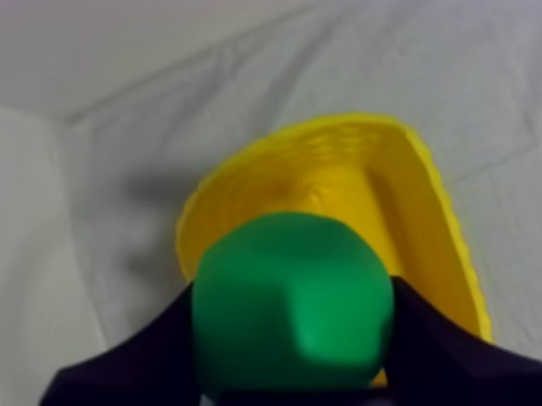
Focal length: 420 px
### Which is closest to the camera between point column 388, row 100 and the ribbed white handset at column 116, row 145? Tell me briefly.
No ribbed white handset in view, so I can't say.

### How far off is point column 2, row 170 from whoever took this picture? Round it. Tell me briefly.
That's 16 inches.

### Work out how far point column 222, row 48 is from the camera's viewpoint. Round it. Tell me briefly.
Roughly 17 inches from the viewpoint.

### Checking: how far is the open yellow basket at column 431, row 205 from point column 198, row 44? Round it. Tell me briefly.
roughly 12 inches

